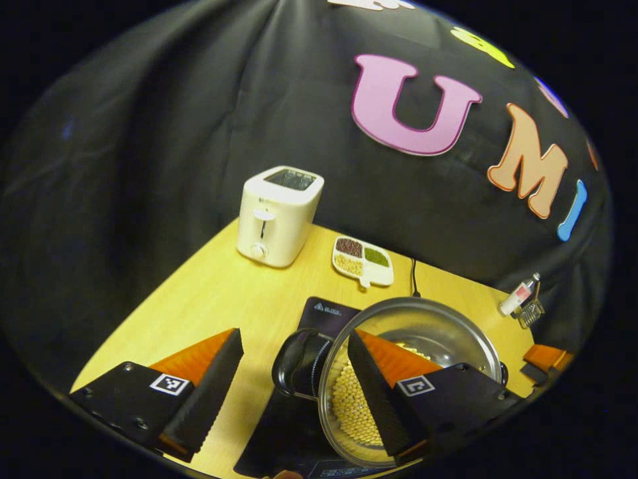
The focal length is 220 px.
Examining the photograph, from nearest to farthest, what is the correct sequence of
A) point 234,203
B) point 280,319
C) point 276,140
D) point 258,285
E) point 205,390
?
point 205,390 < point 280,319 < point 258,285 < point 276,140 < point 234,203

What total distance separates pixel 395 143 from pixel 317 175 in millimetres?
211

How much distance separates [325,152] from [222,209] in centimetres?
33.0

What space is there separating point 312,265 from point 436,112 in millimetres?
510

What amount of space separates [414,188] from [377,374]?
50.0 cm

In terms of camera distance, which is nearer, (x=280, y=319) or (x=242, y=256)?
(x=280, y=319)

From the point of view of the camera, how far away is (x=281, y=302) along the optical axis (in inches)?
12.75

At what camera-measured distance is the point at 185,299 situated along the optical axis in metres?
0.263

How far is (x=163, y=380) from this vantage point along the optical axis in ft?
0.174

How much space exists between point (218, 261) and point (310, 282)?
0.178 metres

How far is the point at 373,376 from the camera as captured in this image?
0.088 meters

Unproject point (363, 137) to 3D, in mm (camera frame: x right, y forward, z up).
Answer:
(110, 441, 273)

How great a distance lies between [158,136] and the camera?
0.284m

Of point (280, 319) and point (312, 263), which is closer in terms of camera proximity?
point (280, 319)

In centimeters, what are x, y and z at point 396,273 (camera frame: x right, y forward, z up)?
(19.1, 49.0, -9.1)

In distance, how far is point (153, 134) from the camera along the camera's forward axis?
27.0 cm

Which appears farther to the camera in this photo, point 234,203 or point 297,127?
point 234,203

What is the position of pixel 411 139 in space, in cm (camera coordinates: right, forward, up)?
(22.2, 41.3, 26.5)

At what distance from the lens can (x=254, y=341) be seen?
0.245 m

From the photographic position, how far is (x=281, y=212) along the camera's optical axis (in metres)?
0.333

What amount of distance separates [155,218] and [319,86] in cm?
52.5

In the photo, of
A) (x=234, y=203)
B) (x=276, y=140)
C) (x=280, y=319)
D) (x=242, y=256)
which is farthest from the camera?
(x=234, y=203)

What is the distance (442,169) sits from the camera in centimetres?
43.4
